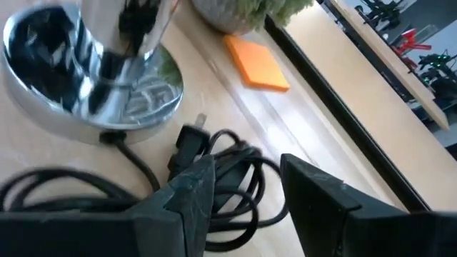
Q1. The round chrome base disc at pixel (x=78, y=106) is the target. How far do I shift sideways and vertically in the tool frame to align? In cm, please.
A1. 8.4 centimeters to the left and 2.6 centimeters up

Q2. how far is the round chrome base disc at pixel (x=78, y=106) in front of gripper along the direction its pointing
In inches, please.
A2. 0.6 inches

